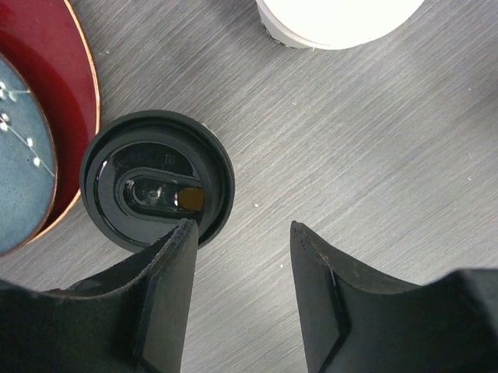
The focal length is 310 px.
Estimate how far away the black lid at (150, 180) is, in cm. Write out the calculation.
Real size ≈ 8.5 cm
Edges: (80, 186), (233, 173)
Size in the image = √((233 - 80)² + (186 - 173)²) = 154 px
Distance = focal length · real size / size in the image = 310 · 8.5 / 154 = 17.1 cm
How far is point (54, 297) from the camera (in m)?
0.042
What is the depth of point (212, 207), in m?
0.165
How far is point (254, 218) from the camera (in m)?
0.303
